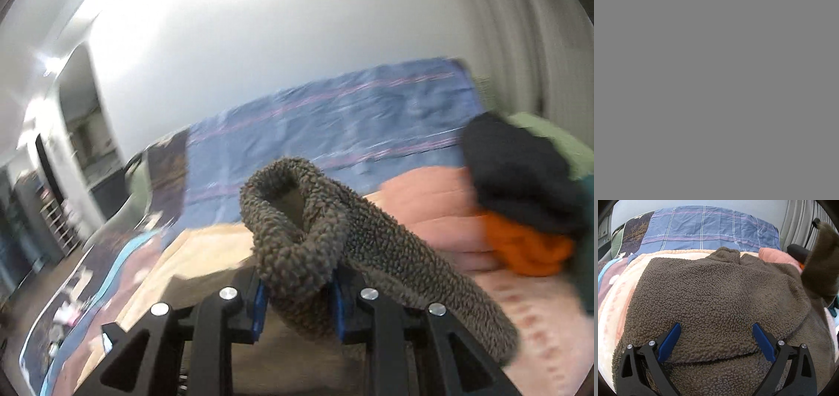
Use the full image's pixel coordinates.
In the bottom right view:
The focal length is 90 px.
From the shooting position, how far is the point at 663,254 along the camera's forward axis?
42.2cm

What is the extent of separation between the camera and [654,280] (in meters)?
0.129

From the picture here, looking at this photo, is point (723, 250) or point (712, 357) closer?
point (712, 357)

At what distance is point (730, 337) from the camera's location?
0.099 meters

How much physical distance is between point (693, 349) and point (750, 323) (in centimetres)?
7.6

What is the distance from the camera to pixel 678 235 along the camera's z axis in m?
0.590

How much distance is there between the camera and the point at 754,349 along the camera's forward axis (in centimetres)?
9.1

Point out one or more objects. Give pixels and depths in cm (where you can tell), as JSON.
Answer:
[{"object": "blue plaid pillow", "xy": [703, 228], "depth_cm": 64.6}, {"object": "large brown fleece jacket", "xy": [715, 293], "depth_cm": 13.3}, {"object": "raised sleeve", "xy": [819, 263]}]

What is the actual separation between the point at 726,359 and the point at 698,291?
98mm

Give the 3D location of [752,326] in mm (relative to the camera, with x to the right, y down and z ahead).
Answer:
(44, 35, 106)

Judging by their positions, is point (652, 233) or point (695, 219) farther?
point (695, 219)

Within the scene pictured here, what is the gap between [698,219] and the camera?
1.995 ft

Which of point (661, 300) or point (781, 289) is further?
point (781, 289)

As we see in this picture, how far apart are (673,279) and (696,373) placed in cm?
13.9

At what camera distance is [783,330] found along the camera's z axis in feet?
0.330

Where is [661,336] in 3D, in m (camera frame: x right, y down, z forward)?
(-0.056, 0.038, 0.074)

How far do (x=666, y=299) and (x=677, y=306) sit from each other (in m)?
0.021

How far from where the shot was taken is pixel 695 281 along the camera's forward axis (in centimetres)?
14.5
